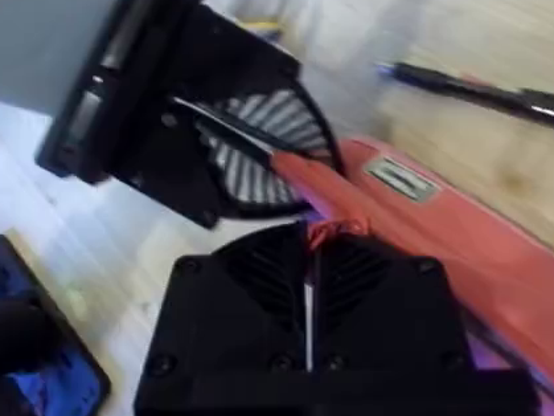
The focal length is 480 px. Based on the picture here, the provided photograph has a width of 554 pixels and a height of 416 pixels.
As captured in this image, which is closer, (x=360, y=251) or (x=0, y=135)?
(x=360, y=251)

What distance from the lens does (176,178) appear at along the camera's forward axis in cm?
22.1

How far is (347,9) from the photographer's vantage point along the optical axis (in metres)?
0.32

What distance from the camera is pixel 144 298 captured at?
1.263 feet

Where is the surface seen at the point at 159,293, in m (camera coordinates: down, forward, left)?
(0.065, 0.378, 0.089)

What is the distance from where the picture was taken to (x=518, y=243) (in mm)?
218

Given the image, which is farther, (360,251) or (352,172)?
(352,172)

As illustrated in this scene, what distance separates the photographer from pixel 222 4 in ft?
1.23

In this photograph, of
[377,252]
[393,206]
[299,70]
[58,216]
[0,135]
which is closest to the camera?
[377,252]

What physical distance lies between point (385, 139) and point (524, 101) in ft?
0.27

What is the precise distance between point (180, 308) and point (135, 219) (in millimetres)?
269

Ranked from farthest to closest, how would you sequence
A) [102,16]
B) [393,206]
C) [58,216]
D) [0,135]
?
1. [0,135]
2. [58,216]
3. [393,206]
4. [102,16]

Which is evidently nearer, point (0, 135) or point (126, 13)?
point (126, 13)

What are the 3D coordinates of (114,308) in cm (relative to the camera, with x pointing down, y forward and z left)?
(8.0, 40.0, 13.0)

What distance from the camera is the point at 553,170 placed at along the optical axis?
0.25 m

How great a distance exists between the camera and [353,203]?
0.703 ft

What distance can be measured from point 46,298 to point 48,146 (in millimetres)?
274

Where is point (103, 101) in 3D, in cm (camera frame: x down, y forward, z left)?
(-4.3, 19.7, 6.9)

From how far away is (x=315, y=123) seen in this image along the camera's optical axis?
0.23 m

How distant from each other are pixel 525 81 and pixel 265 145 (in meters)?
0.15

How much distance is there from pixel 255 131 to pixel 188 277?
0.312 feet

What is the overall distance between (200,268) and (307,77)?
21.0 centimetres

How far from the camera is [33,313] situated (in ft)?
1.37
